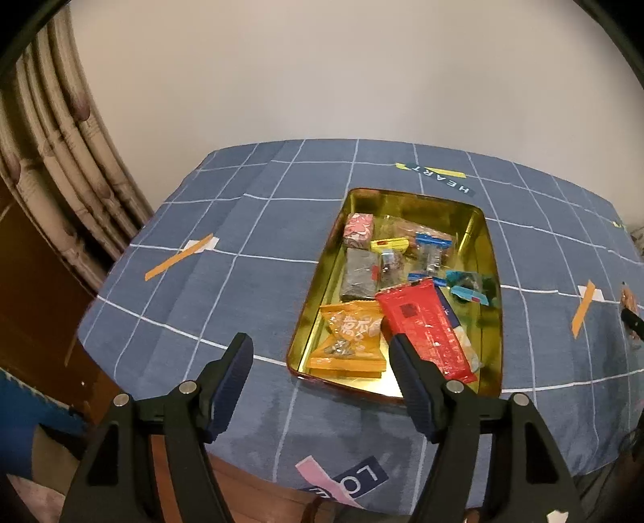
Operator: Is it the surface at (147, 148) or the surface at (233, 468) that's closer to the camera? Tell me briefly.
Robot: Closer: the surface at (233, 468)
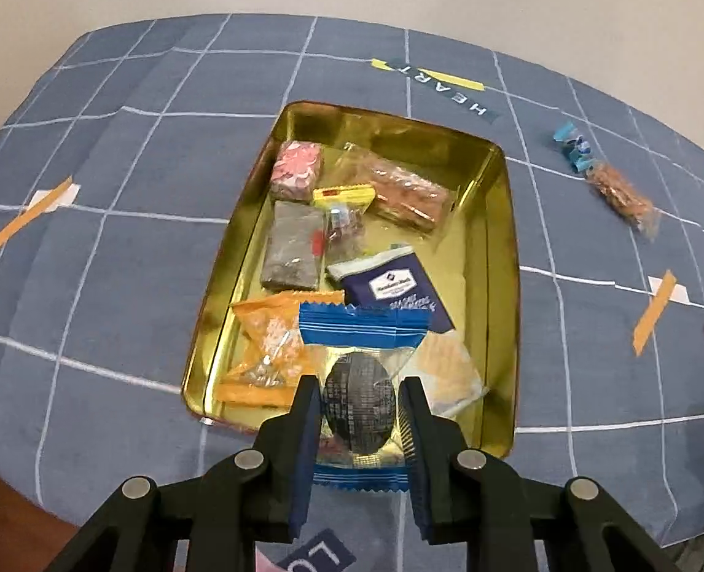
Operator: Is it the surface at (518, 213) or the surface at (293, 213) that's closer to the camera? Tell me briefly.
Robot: Closer: the surface at (293, 213)
